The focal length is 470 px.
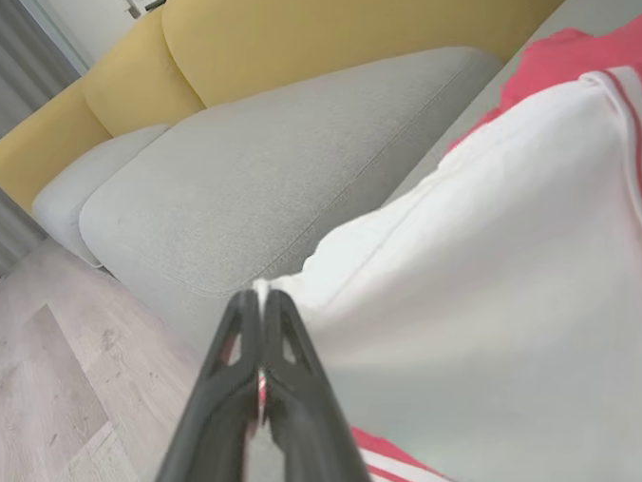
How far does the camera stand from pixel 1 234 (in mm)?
2883

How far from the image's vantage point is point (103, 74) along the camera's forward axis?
194.6 cm

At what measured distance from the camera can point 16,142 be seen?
2.259 metres

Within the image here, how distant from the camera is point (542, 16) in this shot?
0.720 m

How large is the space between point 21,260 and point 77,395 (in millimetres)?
2275

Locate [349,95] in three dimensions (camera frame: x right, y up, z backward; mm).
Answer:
(41, 216, -713)

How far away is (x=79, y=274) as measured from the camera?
2006mm

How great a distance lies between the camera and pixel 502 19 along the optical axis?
2.409 feet

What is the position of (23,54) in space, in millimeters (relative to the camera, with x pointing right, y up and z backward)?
(-1964, 1245, -2871)

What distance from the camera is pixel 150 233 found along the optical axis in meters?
0.752

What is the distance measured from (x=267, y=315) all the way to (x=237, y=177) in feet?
1.989

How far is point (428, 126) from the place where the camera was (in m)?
0.612

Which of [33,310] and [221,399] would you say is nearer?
[221,399]

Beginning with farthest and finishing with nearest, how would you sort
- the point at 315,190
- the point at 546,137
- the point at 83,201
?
the point at 83,201 → the point at 315,190 → the point at 546,137

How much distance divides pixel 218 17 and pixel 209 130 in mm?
328

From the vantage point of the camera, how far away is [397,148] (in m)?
0.590

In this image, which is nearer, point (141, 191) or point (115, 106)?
point (141, 191)

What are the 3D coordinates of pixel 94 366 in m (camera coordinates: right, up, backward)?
(-0.659, -0.366, -1.261)

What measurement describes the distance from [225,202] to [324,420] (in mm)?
590

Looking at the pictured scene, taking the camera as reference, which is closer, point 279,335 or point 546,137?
point 279,335

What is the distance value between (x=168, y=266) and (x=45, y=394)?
3.259 feet

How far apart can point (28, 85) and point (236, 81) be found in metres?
2.426

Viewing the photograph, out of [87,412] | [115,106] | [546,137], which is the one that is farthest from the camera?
[115,106]
